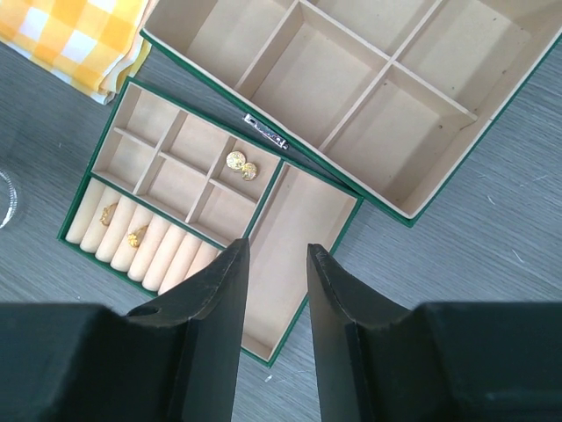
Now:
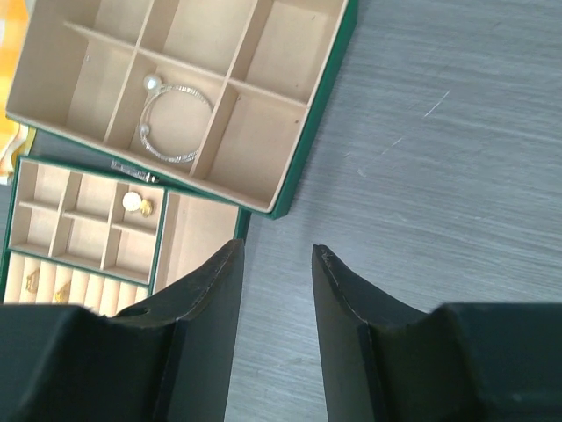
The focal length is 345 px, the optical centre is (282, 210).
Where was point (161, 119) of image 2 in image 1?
[291, 80]
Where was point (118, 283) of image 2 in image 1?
[200, 242]
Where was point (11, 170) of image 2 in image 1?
[113, 90]
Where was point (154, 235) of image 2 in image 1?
[252, 201]
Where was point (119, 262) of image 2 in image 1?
[203, 219]
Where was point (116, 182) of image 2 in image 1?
[228, 134]
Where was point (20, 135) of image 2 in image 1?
[130, 56]
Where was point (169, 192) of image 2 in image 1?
[286, 162]
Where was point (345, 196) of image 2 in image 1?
[466, 218]
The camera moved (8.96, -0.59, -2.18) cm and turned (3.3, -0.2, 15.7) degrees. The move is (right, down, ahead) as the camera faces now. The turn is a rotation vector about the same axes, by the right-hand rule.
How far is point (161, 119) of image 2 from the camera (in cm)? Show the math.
In image 1: (291, 80)
Lens distortion: small
With the camera's turn undone = (291, 80) rotated by (-3.3, 0.2, -15.7) degrees = (260, 104)
Shift in x = 260 - 161 = 99 px
Pixels from centre = 260 - 282 = -22 px
Depth = (focal length × move right - pixels from centre × move ahead) / shift = (345 × 8.96 - (-22) × (-2.18)) / 99 = (3091.2 - 47.96) / 99 = 3043.24 / 99 = 30.7 cm
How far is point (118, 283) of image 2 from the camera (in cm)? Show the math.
In image 1: (200, 242)
Lens distortion: small
With the camera's turn undone = (200, 242) rotated by (-3.3, 0.2, -15.7) degrees = (215, 283)
Shift in x = 215 - 118 = 97 px
Pixels from centre = 215 - 282 = -67 px
Depth = (focal length × move right - pixels from centre × move ahead) / shift = (345 × 8.96 - (-67) × (-2.18)) / 97 = (3091.2 - 146.06) / 97 = 2945.14 / 97 = 30.4 cm
